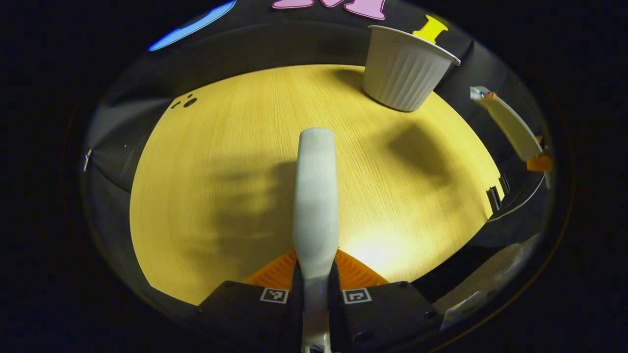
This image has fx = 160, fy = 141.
Depth reading at the spot at pixel (409, 169)? -> I'd say 24 cm.
Please report the distance between the lens and the spot at pixel (198, 257). -> It's roughly 16 cm from the lens.
Tell me how far into the scene the bin at pixel (405, 73) sits, measured from the camera. -> Looks like 23 cm.
Identify whichever of the yellow wooden table at pixel (235, 171) and the spot at pixel (302, 162) lies farther from the camera. -> Looks like the yellow wooden table at pixel (235, 171).
